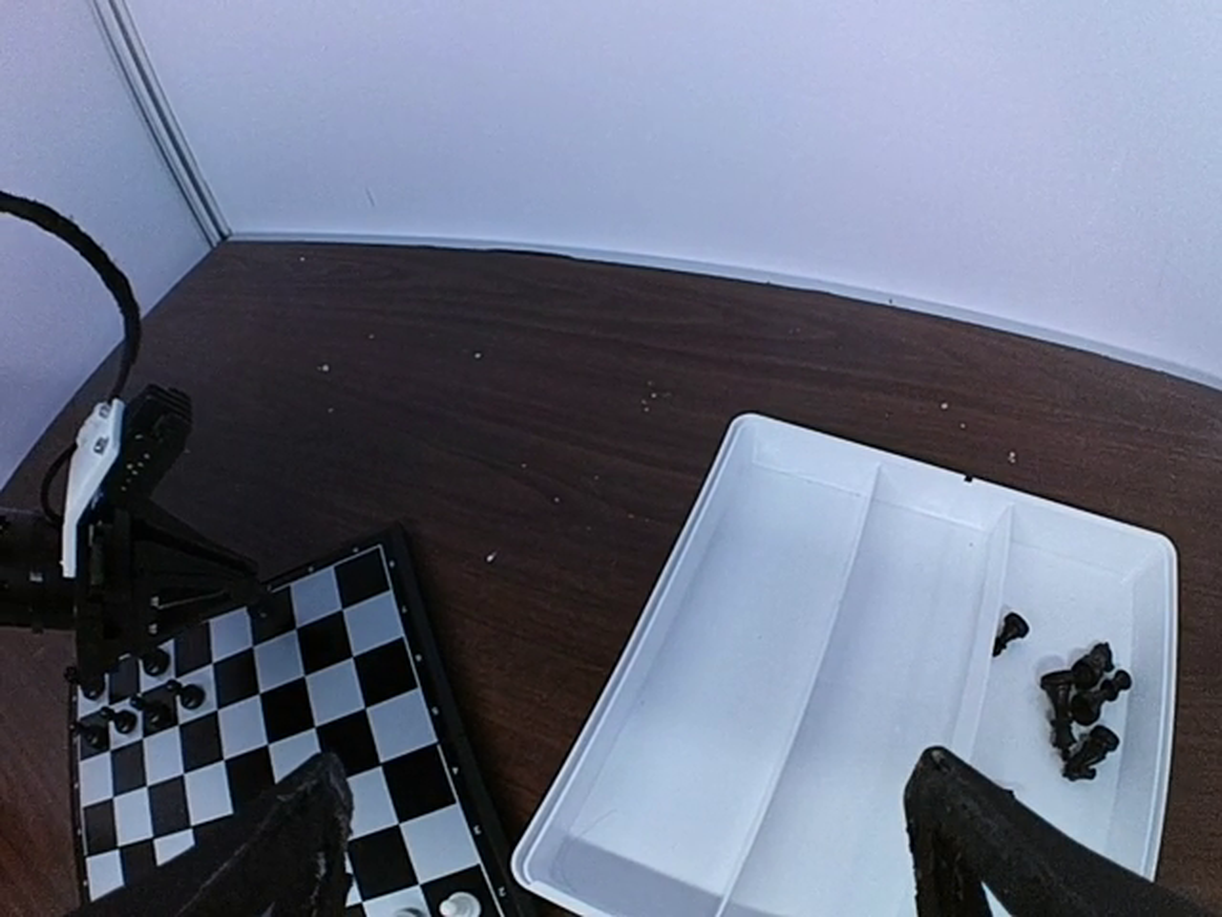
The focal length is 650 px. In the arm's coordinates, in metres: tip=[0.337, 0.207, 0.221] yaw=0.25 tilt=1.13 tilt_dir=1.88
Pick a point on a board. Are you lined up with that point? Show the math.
Board: pixel (337, 673)
Where the gripper would land if lowered straight down: (686, 875)
Gap right in the picture ≈ -0.181 m
Gap up in the picture ≈ 0.097 m
Picture right, in the arm's axes = (cos(yaw), sin(yaw)) = (cos(0.25), sin(0.25)) = (0.969, 0.247)
Picture up, in the arm's axes = (-sin(yaw), cos(yaw)) = (-0.247, 0.969)
Move = gap right · picture right + gap up · picture up = -0.181 · (0.969, 0.247) + 0.097 · (-0.247, 0.969) = (-0.199, 0.049) m
Goal = tip + move = (0.337, 0.207) + (-0.199, 0.049) = (0.138, 0.256) m
Length of the move = √((-0.199)² + 0.049²) = 0.205 m
Lined up (within 0.02 m)? 0.205 ≥ 0.02, so no
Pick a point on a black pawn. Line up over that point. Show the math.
Black pawn: pixel (1089, 702)
Where the gripper would land if lowered straight down: (686, 875)
Gap right in the picture ≈ 0.209 m
Gap up in the picture ≈ 0.049 m
Picture right, in the arm's axes = (cos(yaw), sin(yaw)) = (cos(0.25), sin(0.25)) = (0.969, 0.247)
Picture up, in the arm's axes = (-sin(yaw), cos(yaw)) = (-0.247, 0.969)
Move = gap right · picture right + gap up · picture up = 0.209 · (0.969, 0.247) + 0.049 · (-0.247, 0.969) = (0.190, 0.099) m
Goal = tip + move = (0.337, 0.207) + (0.190, 0.099) = (0.527, 0.306) m
Length of the move = √(0.190² + 0.099²) = 0.214 m
Lined up before moving (within 0.02 m)? 0.214 ≥ 0.02, so no
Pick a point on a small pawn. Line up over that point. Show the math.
Small pawn: pixel (1100, 740)
Where the gripper would land if lowered straight down: (686, 875)
Gap right in the picture ≈ 0.212 m
Gap up in the picture ≈ 0.029 m
Picture right, in the arm's axes = (cos(yaw), sin(yaw)) = (cos(0.25), sin(0.25)) = (0.969, 0.247)
Picture up, in the arm's axes = (-sin(yaw), cos(yaw)) = (-0.247, 0.969)
Move = gap right · picture right + gap up · picture up = 0.212 · (0.969, 0.247) + 0.029 · (-0.247, 0.969) = (0.198, 0.080) m
Goal = tip + move = (0.337, 0.207) + (0.198, 0.080) = (0.535, 0.287) m
Length of the move = √(0.198² + 0.080²) = 0.214 m
Lined up before moving (within 0.02 m)? 0.214 ≥ 0.02, so no
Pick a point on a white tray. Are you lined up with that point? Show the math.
White tray: pixel (812, 640)
Where the gripper would land if lowered straight down: (686, 875)
Gap right in the picture ≈ 0.070 m
Gap up in the picture ≈ 0.113 m
Picture right, in the arm's axes = (cos(yaw), sin(yaw)) = (cos(0.25), sin(0.25)) = (0.969, 0.247)
Picture up, in the arm's axes = (-sin(yaw), cos(yaw)) = (-0.247, 0.969)
Move = gap right · picture right + gap up · picture up = 0.070 · (0.969, 0.247) + 0.113 · (-0.247, 0.969) = (0.040, 0.127) m
Goal = tip + move = (0.337, 0.207) + (0.040, 0.127) = (0.377, 0.334) m
Length of the move = √(0.040² + 0.127²) = 0.133 m
Lined up (within 0.02 m)? 0.133 ≥ 0.02, so no
